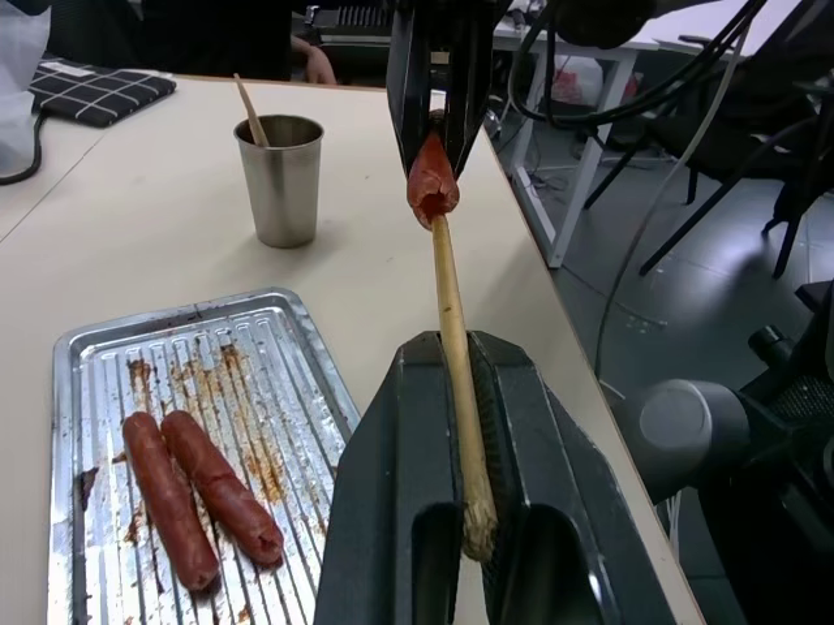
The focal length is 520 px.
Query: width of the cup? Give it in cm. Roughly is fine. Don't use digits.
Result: Five centimetres
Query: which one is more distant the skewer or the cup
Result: The cup
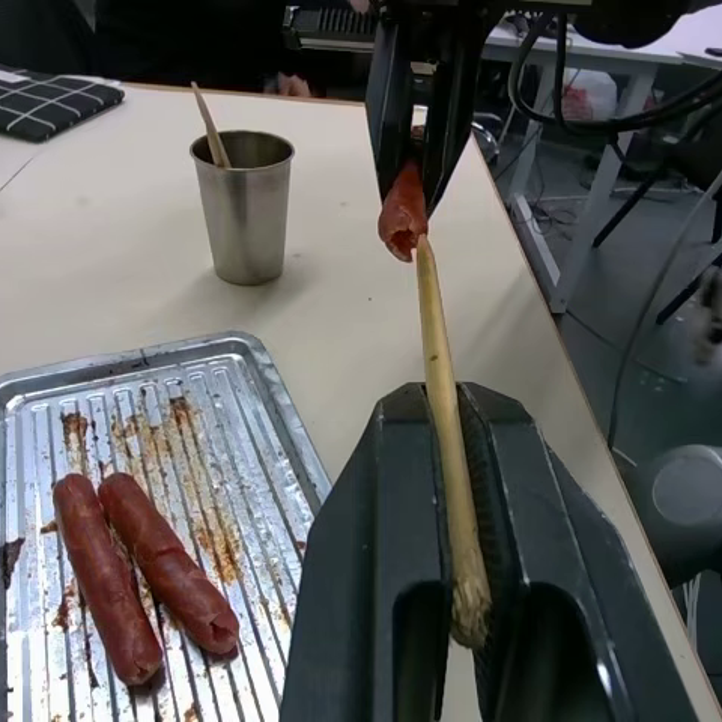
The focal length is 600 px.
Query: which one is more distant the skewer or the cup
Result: The cup
